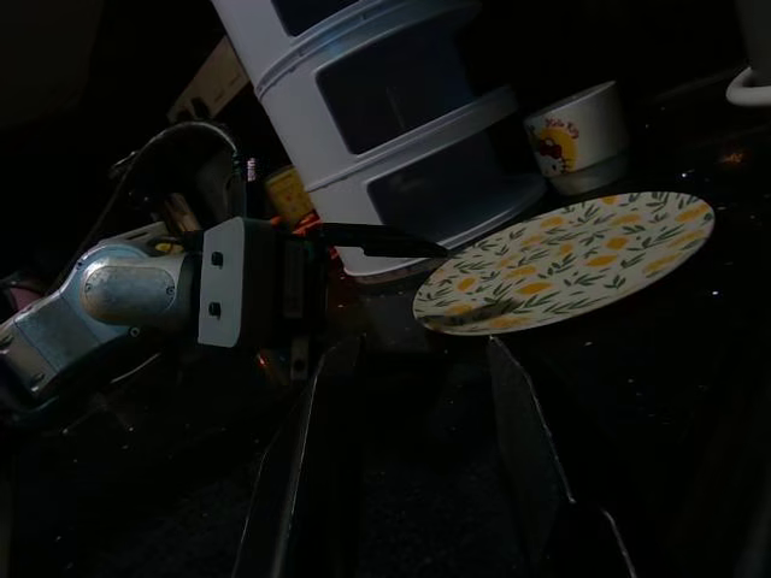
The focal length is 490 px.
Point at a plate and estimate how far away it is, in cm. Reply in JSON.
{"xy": [574, 259], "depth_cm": 30.2}
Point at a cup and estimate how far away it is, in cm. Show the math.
Position in the image: (580, 137)
Edge pixels: (567, 97), (599, 187)
Span in pixels = √((599 − 567)² + (187 − 97)²) = 96 px
Real span ≈ 8.2 cm
Distance = focal length × real span / span in pixels = 490 × 8.2 / 96 = 41.9 cm
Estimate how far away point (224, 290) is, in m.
0.207
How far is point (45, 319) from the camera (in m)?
0.241
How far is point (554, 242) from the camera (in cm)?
34.2
